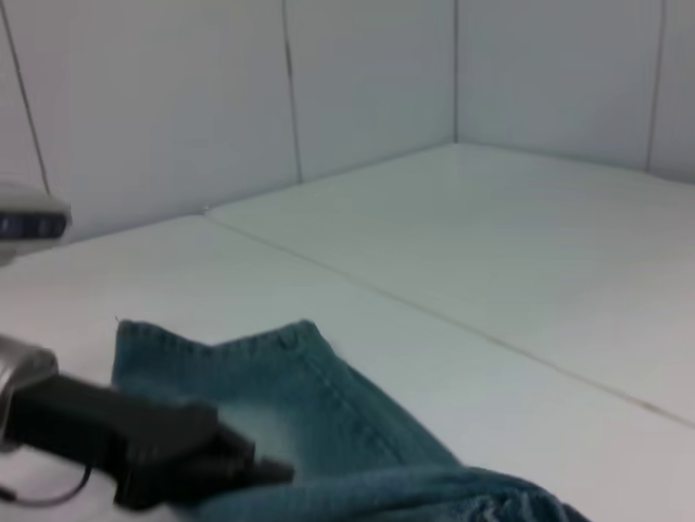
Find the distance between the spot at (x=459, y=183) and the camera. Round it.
The camera sees the spot at (x=459, y=183) at a depth of 105 cm.

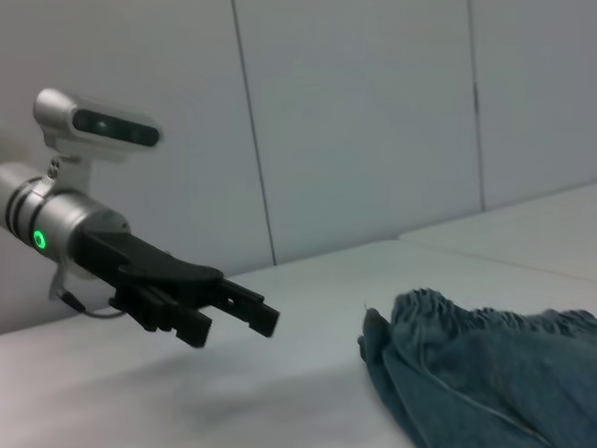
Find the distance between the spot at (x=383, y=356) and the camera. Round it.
The camera sees the spot at (x=383, y=356) at a depth of 48 cm.

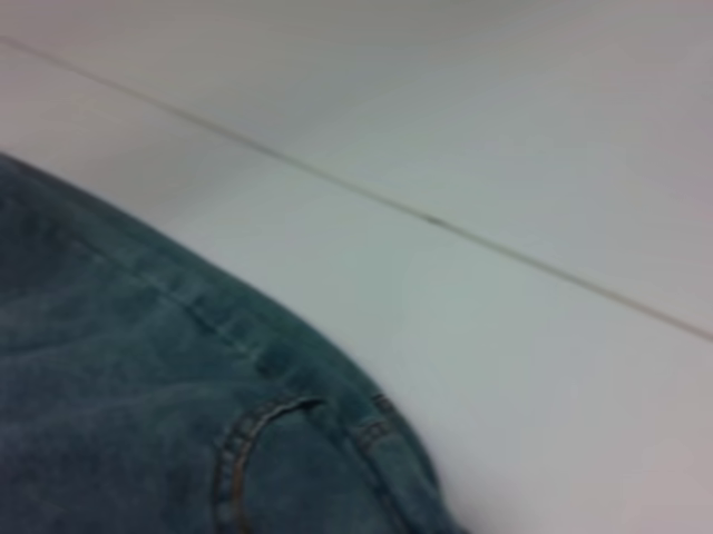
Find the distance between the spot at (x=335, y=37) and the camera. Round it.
The camera sees the spot at (x=335, y=37) at a depth of 62 cm.

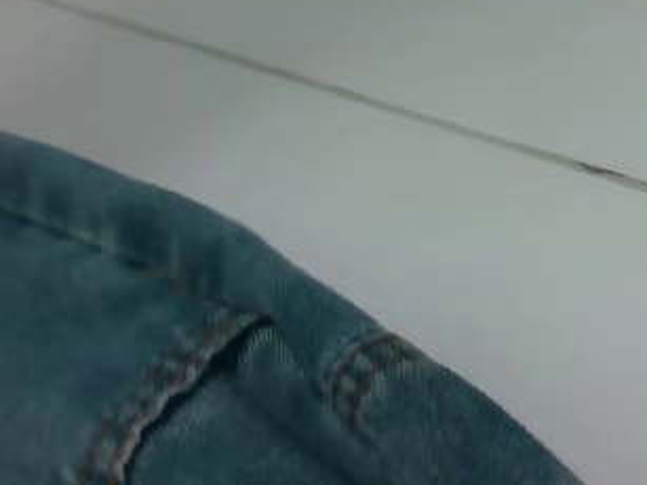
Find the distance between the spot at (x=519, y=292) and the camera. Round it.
The camera sees the spot at (x=519, y=292) at a depth of 40 cm.

